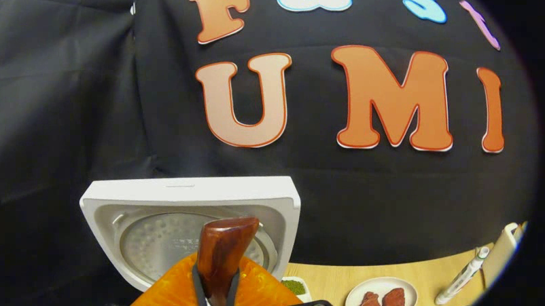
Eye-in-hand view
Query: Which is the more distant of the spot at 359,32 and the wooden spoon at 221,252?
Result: Probably the spot at 359,32.
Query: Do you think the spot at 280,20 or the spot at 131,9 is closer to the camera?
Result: The spot at 280,20 is in front.
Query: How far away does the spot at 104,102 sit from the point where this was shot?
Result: Somewhere near 575mm.
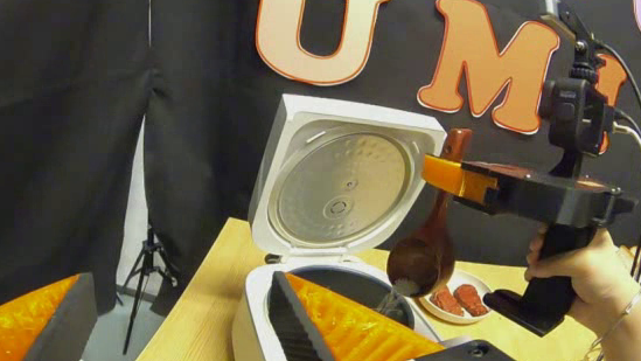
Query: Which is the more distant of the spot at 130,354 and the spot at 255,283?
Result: Probably the spot at 130,354.
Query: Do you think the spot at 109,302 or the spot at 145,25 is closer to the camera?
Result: The spot at 145,25 is in front.
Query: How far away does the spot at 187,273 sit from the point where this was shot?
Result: Somewhere near 1221mm.
